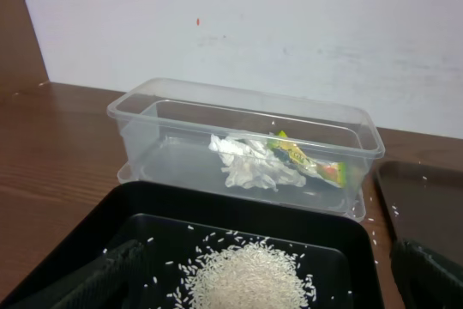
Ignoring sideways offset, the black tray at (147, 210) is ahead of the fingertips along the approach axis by 188 mm.
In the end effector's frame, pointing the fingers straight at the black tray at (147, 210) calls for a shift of 139 mm left and 126 mm down.
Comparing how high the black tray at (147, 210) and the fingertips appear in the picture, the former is higher.
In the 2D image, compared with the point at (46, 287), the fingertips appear higher.
